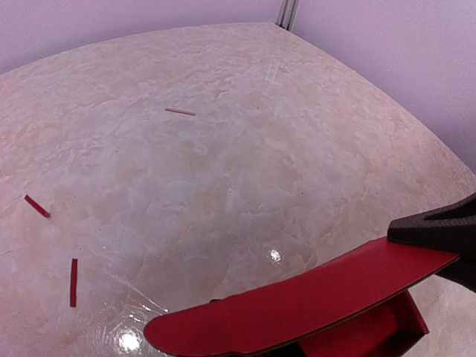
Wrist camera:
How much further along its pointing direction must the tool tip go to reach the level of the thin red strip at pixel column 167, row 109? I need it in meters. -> 0.226
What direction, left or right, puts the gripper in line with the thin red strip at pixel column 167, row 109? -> left
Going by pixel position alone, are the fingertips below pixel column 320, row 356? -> no
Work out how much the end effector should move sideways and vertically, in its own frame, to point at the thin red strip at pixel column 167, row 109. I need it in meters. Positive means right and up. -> (-0.081, 0.033)
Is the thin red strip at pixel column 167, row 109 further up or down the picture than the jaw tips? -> up
